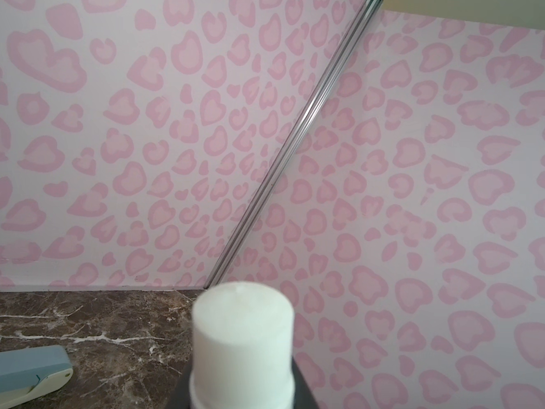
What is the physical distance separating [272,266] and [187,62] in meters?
0.555

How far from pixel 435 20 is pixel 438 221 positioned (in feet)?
1.570

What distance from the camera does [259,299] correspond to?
6.3 centimetres

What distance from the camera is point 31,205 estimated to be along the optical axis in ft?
1.432

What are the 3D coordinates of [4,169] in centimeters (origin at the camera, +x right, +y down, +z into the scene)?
(-42.7, -5.2, 39.1)

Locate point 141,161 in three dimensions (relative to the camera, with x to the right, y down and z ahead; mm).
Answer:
(-279, -85, 555)

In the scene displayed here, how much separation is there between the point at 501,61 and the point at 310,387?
2.767ft

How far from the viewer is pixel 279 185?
87.8cm

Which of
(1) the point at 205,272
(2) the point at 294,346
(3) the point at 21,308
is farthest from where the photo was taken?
(1) the point at 205,272

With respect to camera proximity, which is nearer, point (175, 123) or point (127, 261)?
point (175, 123)

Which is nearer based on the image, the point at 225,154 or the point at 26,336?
the point at 26,336

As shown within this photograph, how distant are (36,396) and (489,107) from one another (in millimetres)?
960

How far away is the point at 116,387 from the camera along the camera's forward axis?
0.414 metres

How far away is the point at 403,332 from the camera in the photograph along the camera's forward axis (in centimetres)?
64.8

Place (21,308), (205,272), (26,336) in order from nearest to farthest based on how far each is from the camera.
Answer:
(26,336)
(21,308)
(205,272)

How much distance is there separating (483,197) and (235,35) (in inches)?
24.17

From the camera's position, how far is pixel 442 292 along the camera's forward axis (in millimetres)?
632

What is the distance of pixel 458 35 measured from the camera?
2.392 feet

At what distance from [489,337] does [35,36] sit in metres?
0.913

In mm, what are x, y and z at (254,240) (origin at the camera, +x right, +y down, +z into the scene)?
(-63, 108, 883)

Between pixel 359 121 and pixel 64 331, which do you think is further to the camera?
pixel 359 121

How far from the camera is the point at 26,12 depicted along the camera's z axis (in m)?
0.345

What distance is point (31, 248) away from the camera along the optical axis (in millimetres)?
464
